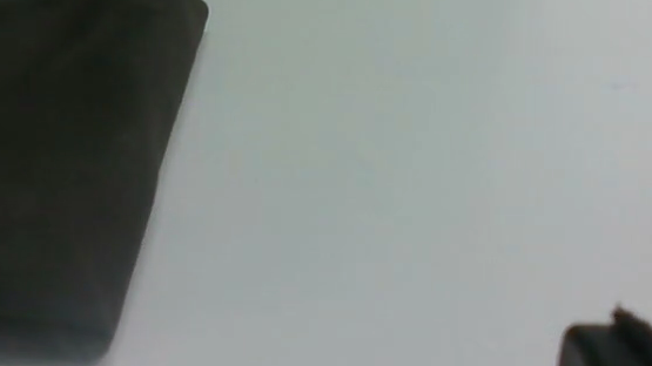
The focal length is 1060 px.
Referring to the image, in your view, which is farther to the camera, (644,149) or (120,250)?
(644,149)

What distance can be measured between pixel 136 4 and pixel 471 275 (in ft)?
0.729

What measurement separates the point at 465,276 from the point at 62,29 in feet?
0.746

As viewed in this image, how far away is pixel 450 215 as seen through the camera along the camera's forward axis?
42.6 cm

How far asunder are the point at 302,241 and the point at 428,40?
0.182m

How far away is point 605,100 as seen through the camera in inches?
19.93

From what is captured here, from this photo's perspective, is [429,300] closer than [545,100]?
Yes

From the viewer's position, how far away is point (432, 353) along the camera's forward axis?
363mm

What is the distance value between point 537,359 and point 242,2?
0.938 ft

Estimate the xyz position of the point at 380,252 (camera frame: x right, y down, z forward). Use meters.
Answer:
(0.020, 0.026, 0.404)

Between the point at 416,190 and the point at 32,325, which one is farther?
the point at 416,190

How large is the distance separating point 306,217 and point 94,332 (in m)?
0.099

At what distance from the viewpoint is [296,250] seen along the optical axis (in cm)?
40.1

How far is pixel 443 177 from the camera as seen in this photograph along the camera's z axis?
44.7 cm

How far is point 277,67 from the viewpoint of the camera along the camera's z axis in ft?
1.694

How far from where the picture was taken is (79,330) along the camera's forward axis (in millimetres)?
360

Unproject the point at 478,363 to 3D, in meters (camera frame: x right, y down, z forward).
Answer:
(0.050, 0.059, 0.360)

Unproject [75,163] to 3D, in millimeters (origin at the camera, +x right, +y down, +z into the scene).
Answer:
(-101, -8, 427)

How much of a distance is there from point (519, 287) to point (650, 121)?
142 mm

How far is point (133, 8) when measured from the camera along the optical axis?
1.670 ft

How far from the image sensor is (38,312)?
0.362 m
